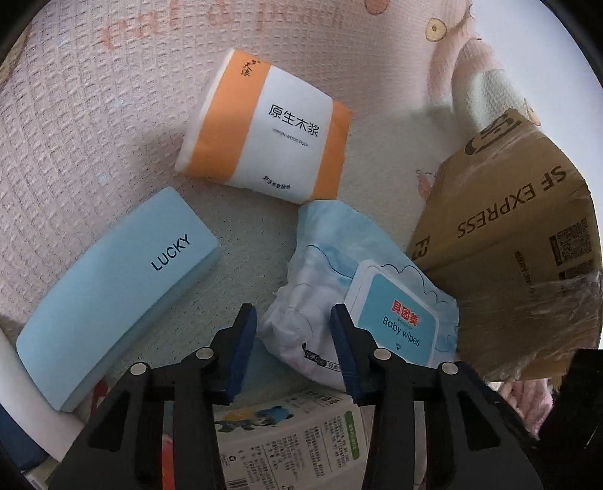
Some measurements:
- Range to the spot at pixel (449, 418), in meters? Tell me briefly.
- Roughly 0.042 m.
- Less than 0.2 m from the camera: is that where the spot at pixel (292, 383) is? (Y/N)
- Y
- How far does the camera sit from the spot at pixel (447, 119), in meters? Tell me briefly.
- It's about 0.321 m away.
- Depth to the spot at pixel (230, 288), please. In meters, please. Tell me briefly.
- Looks like 0.137 m.
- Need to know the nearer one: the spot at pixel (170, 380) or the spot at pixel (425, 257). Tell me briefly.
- I'd say the spot at pixel (170, 380).
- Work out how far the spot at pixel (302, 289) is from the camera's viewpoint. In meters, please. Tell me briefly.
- Roughly 0.126 m.
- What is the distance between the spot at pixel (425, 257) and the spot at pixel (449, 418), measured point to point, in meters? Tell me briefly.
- That's roughly 0.173 m.
